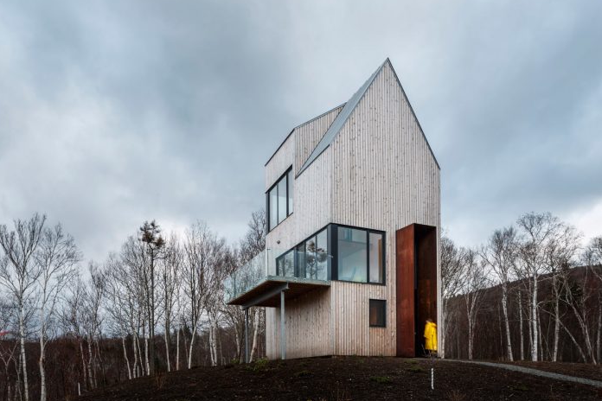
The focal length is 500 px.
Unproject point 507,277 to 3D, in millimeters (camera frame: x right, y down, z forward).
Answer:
(14180, 5327, 34262)

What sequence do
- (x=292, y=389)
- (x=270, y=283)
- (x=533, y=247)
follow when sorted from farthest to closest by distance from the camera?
(x=533, y=247), (x=270, y=283), (x=292, y=389)

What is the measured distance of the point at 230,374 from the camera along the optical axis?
13038 mm

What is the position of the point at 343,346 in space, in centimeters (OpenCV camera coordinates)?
(137, 471, 1589)

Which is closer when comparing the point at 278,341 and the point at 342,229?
the point at 342,229

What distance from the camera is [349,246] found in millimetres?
16922

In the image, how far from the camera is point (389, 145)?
18270 mm

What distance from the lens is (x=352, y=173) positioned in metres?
17.4

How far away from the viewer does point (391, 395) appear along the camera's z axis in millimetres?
9594

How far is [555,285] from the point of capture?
33150 mm

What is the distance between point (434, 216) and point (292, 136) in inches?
254

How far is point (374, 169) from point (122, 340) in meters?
29.2

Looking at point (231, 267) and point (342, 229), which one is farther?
point (231, 267)

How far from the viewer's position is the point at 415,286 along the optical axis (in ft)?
58.3

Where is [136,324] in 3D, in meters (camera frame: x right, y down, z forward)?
(-12.01, 9.05, 35.83)

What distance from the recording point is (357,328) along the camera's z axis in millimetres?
16226

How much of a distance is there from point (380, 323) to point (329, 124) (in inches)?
344

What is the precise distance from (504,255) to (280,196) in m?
19.7

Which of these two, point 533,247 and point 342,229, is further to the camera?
point 533,247

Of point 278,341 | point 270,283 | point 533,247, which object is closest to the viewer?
point 270,283

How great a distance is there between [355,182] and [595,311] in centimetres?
2983

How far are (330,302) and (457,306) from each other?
29.2m

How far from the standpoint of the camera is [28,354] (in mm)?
42545
